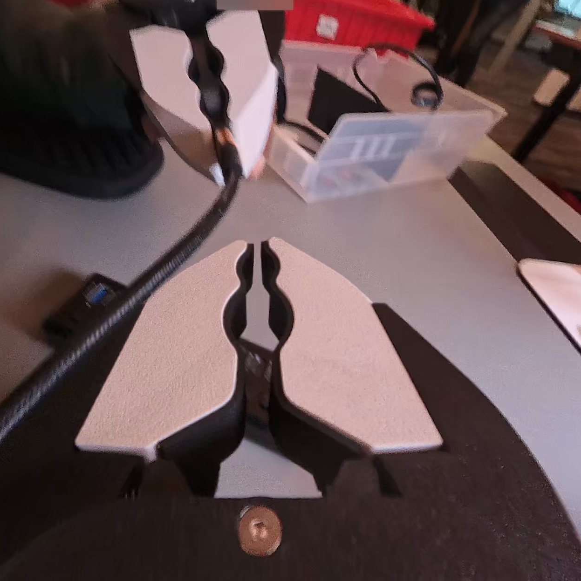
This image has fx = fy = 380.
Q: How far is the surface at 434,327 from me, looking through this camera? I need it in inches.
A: 12.8 inches.
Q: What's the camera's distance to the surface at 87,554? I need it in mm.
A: 48 millimeters.
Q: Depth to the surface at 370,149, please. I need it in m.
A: 0.387 meters.
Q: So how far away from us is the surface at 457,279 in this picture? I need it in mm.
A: 381 millimeters.
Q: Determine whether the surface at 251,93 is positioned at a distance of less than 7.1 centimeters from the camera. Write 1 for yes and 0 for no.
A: 0
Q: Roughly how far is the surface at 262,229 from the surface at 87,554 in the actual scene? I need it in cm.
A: 32.2 centimeters.
